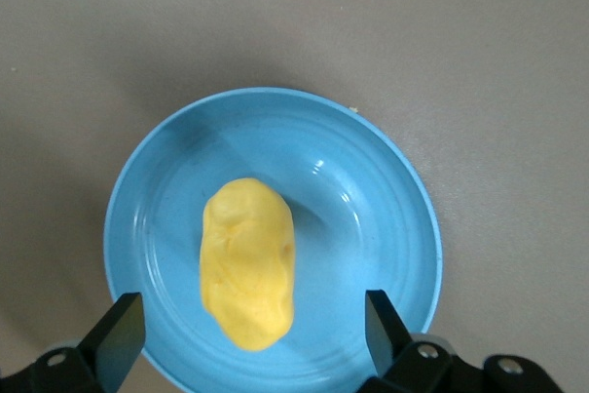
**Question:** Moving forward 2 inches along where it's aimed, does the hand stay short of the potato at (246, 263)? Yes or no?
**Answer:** no

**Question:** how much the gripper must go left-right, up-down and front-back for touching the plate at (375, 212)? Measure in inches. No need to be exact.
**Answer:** 3 inches right, 1 inch up, 2 inches forward

